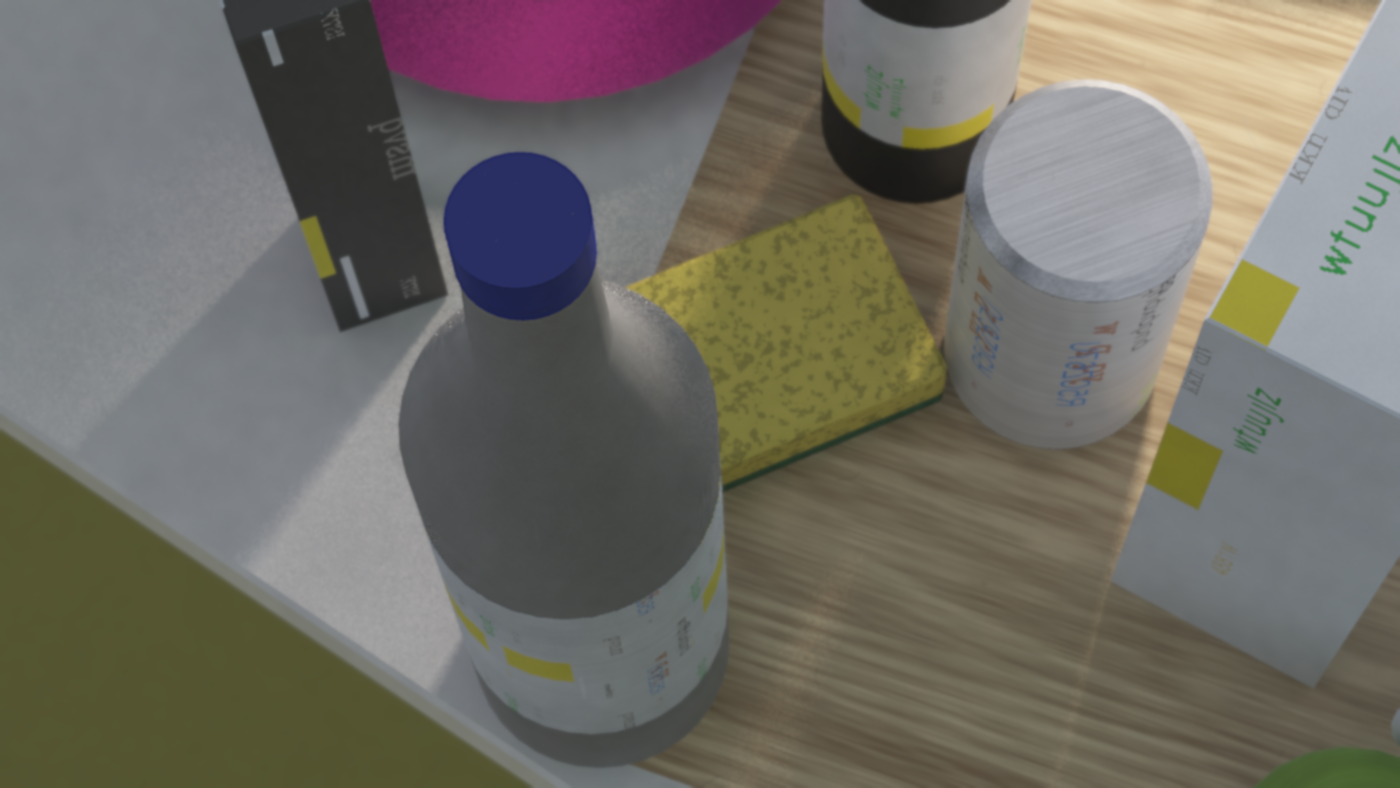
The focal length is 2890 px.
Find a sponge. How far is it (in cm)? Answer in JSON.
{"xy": [802, 337], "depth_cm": 86.6}
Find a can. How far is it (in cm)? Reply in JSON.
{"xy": [1073, 261], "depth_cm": 76.7}
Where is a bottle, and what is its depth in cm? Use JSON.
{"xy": [568, 478], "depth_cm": 64.8}
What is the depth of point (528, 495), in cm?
65.2
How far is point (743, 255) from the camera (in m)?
0.877
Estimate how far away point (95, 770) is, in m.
1.782
